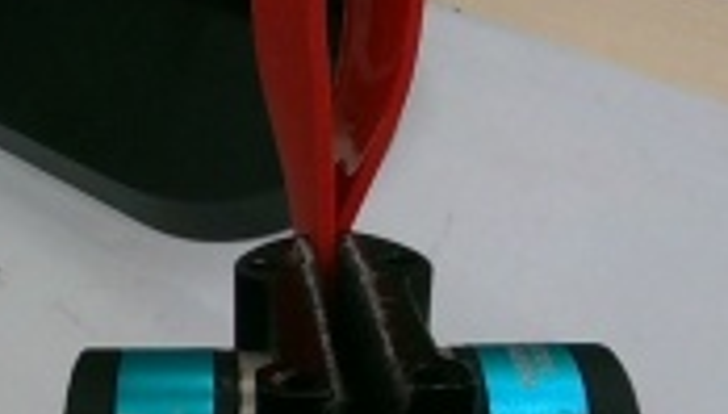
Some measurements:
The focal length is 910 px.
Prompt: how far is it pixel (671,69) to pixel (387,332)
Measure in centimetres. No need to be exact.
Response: Straight line: 40 centimetres.

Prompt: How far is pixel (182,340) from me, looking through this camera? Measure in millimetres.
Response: The depth is 371 millimetres.

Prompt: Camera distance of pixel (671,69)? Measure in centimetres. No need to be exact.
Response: 46 centimetres from the camera.

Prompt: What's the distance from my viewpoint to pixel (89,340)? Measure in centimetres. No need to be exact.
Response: Depth: 37 centimetres.

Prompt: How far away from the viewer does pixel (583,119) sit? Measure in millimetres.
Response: Roughly 425 millimetres.

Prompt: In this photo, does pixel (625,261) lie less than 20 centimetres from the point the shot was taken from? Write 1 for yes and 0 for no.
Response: 0

